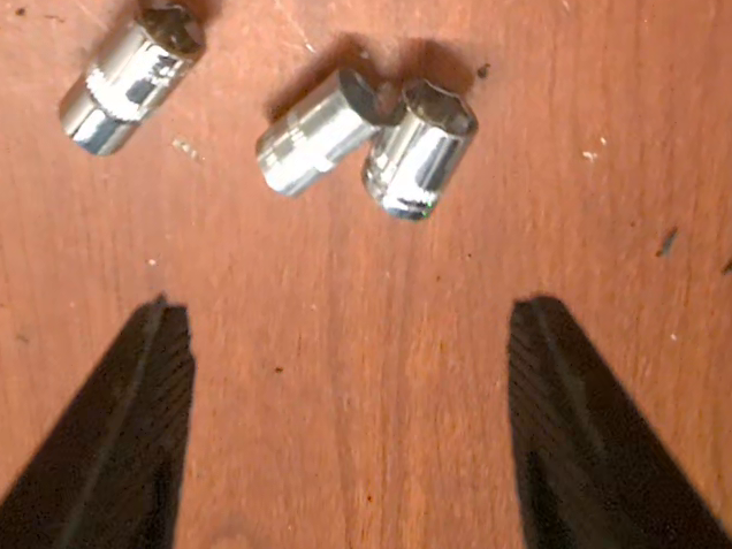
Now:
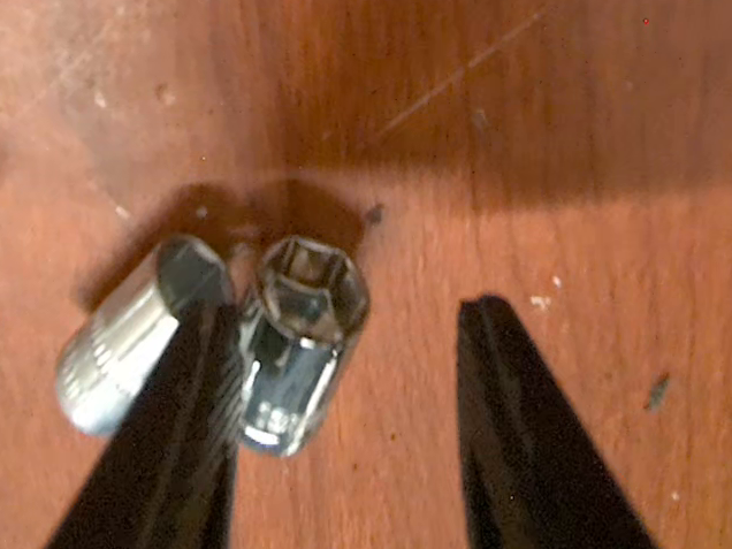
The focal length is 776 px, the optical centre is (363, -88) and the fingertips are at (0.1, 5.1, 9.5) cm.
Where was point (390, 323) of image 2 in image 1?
[481, 157]
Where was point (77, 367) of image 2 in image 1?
[273, 147]
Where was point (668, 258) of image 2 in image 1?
[683, 132]
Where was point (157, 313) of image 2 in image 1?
[338, 108]
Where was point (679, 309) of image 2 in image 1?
[688, 174]
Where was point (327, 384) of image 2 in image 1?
[446, 170]
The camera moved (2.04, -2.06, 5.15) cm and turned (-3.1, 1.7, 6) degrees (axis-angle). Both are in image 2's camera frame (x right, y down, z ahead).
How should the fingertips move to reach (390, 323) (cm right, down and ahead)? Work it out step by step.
In image 1: (481, 157)
Lens distortion: small
Without the rotation = (481, 157) rotated by (3.1, -1.7, -6) degrees = (478, 99)
Parallax in y = 99 - 323 = -224 px
Pixels from centre = 99 - (-88) = 187 px
Depth = (focal length * move down - pixels from centre * move ahead) / parallax = (776 * (-2.06) - 187 * 5.15) / (-224) = (-1598.56 - 963.05) / (-224) = -2561.61 / (-224) = 11.4 cm
Right of the camera ~ 0.4 cm
Down from the camera ~ 5.6 cm
From the fingertips = (right, down, depth) - fingertips = (0.4, 5.6, 11.4) - (0.1, 5.1, 9.5) = (0.3, 0.5, 1.9) cm
Would closing now pinch that exact spot? maybe
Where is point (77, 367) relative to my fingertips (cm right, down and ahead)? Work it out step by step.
In image 1: (273, 147)
Lens distortion: small
Without the rotation = (273, 147) rotated by (3.1, -1.7, -6) degrees = (274, 112)
Parallax in y = 112 - 367 = -255 px
Pixels from centre = 112 - (-88) = 200 px
Depth = (focal length * move down - pixels from centre * move ahead) / parallax = (776 * (-2.06) - 200 * 5.15) / (-255) = (-1598.56 - 1030) / (-255) = -2628.56 / (-255) = 10.3 cm
Right of the camera ~ -3.8 cm
Down from the camera ~ 5.6 cm
From the fingertips = (right, down, depth) - fingertips = (-3.8, 5.6, 10.3) - (0.1, 5.1, 9.5) = (-3.9, 0.5, 0.8) cm
Would closing now pinch that exact spot? maybe
